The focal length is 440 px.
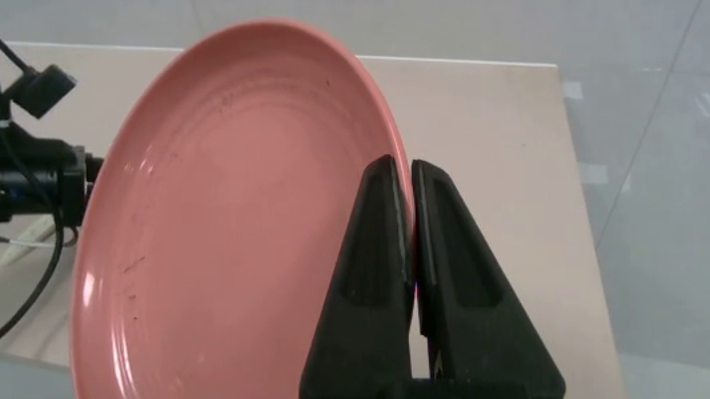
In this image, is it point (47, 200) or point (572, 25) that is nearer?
point (47, 200)

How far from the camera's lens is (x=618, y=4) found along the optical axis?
21.30 inches

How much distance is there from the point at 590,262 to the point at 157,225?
1.243ft

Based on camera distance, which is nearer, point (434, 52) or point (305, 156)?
point (305, 156)

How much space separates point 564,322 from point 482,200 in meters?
0.168

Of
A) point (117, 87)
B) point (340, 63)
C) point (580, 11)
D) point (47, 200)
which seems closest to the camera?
point (340, 63)

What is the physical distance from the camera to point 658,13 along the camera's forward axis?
0.535 m

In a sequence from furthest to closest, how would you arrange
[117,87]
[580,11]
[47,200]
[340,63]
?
[117,87] > [580,11] > [47,200] > [340,63]

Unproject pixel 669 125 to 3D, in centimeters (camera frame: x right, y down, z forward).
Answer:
(46.9, -11.0, 61.9)

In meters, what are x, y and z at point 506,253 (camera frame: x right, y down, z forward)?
(0.150, 0.053, 0.424)

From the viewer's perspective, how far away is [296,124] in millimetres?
171

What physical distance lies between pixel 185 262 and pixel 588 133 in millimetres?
660

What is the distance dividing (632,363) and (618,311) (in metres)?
0.212

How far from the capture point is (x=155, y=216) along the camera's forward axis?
0.667 ft

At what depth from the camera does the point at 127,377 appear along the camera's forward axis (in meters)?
0.181

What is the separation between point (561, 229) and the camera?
444 mm

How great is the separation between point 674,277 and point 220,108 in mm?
915

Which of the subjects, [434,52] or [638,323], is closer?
[434,52]

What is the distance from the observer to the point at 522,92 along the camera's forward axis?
23.48 inches

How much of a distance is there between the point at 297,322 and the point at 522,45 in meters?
0.591

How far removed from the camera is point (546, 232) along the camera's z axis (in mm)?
443

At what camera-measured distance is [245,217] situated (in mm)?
178

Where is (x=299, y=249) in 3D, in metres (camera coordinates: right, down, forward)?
(-0.020, 0.018, 0.160)
